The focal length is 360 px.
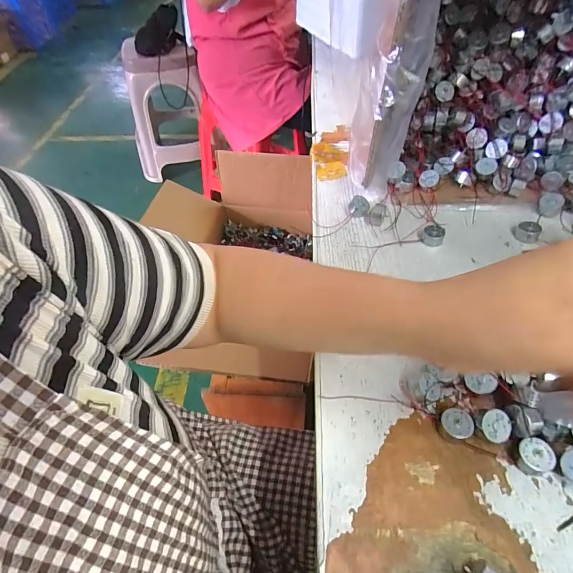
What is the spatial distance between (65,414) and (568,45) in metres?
0.610

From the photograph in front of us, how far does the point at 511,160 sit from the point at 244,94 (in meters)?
0.960

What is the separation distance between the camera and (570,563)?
0.219 m

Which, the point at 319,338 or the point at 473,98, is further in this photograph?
the point at 473,98

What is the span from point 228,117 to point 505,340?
4.380ft

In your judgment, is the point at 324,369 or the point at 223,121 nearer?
the point at 324,369

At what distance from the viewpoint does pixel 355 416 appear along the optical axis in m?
0.289

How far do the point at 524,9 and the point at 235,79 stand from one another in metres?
0.921

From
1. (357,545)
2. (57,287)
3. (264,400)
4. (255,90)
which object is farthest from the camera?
(255,90)

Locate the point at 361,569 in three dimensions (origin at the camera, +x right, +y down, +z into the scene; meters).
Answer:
(0.050, 0.185, 0.223)

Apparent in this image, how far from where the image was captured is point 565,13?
1.391ft

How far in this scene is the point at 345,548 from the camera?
231 mm

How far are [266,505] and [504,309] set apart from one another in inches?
13.08

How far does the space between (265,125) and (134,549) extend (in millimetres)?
1258

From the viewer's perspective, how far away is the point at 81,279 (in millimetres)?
199

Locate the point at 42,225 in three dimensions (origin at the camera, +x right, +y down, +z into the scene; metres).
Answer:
(-0.124, -0.030, 0.184)

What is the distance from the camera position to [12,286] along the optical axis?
6.51 inches

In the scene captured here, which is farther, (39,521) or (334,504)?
(334,504)

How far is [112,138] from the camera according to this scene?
6.881 ft

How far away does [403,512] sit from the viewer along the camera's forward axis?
0.243 meters

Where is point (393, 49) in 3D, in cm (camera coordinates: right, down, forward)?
(9.7, -21.3, 33.8)

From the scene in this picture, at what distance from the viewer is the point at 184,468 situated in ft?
0.716

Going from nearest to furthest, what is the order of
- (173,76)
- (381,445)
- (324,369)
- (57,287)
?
(57,287) → (381,445) → (324,369) → (173,76)
